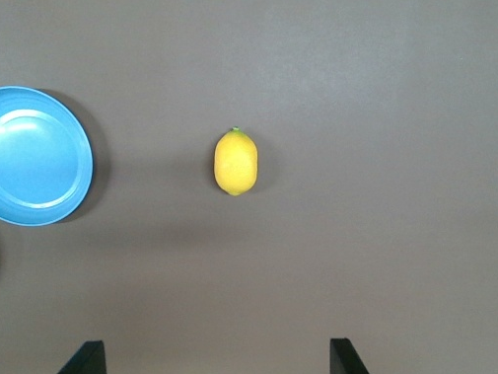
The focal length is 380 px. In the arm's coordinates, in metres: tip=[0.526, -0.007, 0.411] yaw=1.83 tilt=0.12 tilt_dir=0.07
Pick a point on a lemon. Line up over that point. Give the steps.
Lemon: at (237, 161)
Going straight down, the gripper lands at: (239, 185)
Error right in the picture: about -0.003 m
Error up in the picture: about 0.035 m
Picture right, in the arm's axes = (cos(yaw), sin(yaw)) = (cos(1.83), sin(1.83)) = (-0.256, 0.967)
Picture up, in the arm's axes = (-sin(yaw), cos(yaw)) = (-0.967, -0.256)
Move = error right * picture right + error up * picture up = -0.003 * (-0.256, 0.967) + 0.035 * (-0.967, -0.256) = (-0.033, -0.012) m
Target = tip + move = (0.526, -0.007) + (-0.033, -0.012) = (0.493, -0.019) m
Length of the move = sqrt((-0.033)^2 + (-0.012)^2) = 0.035 m
Lined up already (within 0.02 m)? 0.035 >= 0.02, so no
